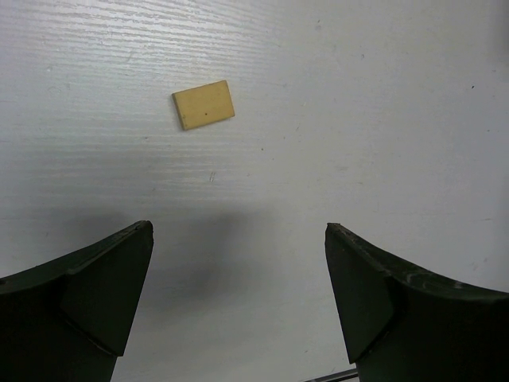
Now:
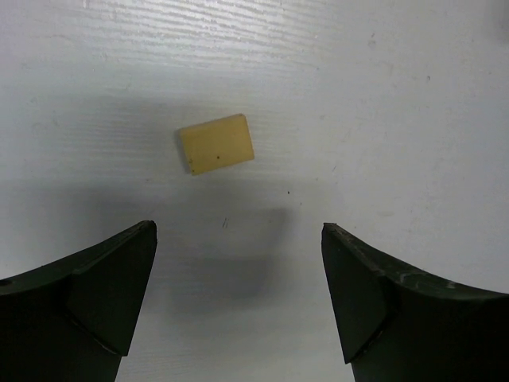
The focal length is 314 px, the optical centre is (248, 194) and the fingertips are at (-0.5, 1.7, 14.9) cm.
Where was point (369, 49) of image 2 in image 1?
[316, 32]
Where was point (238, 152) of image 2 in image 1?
[222, 110]
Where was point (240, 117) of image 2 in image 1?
[223, 82]
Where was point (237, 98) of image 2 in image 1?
[219, 68]
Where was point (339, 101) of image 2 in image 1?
[297, 72]
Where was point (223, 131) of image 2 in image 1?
[209, 93]
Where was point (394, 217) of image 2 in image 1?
[348, 171]
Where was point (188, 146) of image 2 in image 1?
[181, 105]
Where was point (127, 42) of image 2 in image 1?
[129, 21]
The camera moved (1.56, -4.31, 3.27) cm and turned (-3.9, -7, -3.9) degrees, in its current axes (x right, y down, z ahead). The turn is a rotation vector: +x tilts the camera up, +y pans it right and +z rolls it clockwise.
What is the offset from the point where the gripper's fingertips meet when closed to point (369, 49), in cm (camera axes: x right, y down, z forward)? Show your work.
Same point in image 1: (316, 32)
Lens distortion: small
Corrected for the turn = (316, 32) rotated by (3.9, 7, 3.9) degrees = (374, 4)
Shift in y = 4 - 49 = -45 px
Pixels from centre = 4 - 194 = -190 px
Depth = (focal length * move down - pixels from centre * move ahead) / shift = (314 * (-4.31) - (-190) * 3.27) / (-45) = (-1353.34 - (-621.3)) / (-45) = -732.04 / (-45) = 16.3 cm
Right of the camera = (x - centre x) * depth / focal length = (369 - 248) * 16.3 / 314 = 6.3 cm
Down from the camera = (y - centre y) * depth / focal length = (49 - 194) * 16.3 / 314 = -7.5 cm
From the fingertips = (right, down, depth) - fingertips = (6.3, -7.5, 16.3) - (-0.5, 1.7, 14.9) = (6.8, -9.2, 1.4) cm
Between the fingers? no
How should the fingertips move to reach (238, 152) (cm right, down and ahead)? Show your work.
Same point in image 1: (222, 110)
Lens distortion: small
Corrected for the turn = (222, 110) rotated by (3.9, 7, 3.9) degrees = (267, 86)
Shift in y = 86 - 152 = -66 px
Pixels from centre = 86 - 194 = -108 px
Depth = (focal length * move down - pixels from centre * move ahead) / shift = (314 * (-4.31) - (-108) * 3.27) / (-66) = (-1353.34 - (-353.16)) / (-66) = -1000.18 / (-66) = 15.2 cm
Right of the camera = (x - centre x) * depth / focal length = (238 - 248) * 15.2 / 314 = -0.5 cm
Down from the camera = (y - centre y) * depth / focal length = (152 - 194) * 15.2 / 314 = -2.0 cm
From the fingertips = (right, down, depth) - fingertips = (-0.5, -2.0, 15.2) - (-0.5, 1.7, 14.9) = (0.0, -3.7, 0.3) cm
Between the fingers? no
